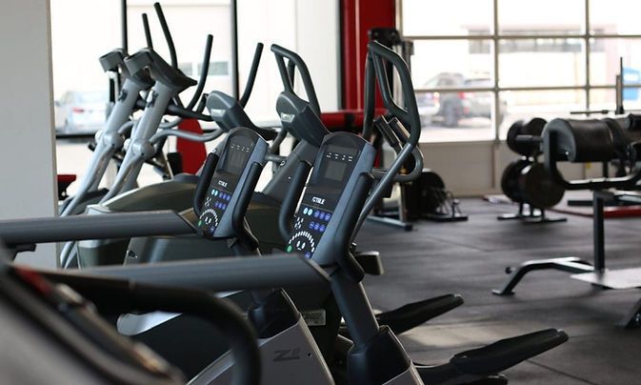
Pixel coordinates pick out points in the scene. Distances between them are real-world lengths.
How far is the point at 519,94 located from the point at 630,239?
426 cm

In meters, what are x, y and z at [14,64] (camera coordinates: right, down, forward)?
(-1.19, -0.50, 4.14)

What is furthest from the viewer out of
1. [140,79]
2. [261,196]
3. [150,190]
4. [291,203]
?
[140,79]

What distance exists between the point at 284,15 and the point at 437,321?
21.2ft

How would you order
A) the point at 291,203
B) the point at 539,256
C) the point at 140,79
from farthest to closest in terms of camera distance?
the point at 539,256 → the point at 140,79 → the point at 291,203

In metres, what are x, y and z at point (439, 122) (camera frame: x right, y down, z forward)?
(1.34, -0.79, 12.01)

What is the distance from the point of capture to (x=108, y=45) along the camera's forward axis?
10461 millimetres

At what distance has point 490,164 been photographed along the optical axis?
12.1m

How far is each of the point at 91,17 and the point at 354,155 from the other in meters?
8.71

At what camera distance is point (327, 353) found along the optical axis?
3.22 meters

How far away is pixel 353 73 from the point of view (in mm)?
11391

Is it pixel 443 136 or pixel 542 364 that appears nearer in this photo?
pixel 542 364

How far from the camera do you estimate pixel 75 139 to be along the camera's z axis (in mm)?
10258

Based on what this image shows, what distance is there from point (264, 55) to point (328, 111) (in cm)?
95

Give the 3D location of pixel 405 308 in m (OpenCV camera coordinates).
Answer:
(0.30, 0.41, 3.75)

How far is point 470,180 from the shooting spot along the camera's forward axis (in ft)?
39.4

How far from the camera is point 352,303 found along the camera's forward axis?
2.14 meters

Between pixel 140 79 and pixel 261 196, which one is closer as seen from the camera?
pixel 261 196

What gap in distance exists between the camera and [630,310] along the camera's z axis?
5230 millimetres

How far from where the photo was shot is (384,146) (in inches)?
406

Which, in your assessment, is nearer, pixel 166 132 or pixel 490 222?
pixel 166 132

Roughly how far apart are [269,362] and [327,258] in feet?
1.05

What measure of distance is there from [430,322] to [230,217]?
9.98ft
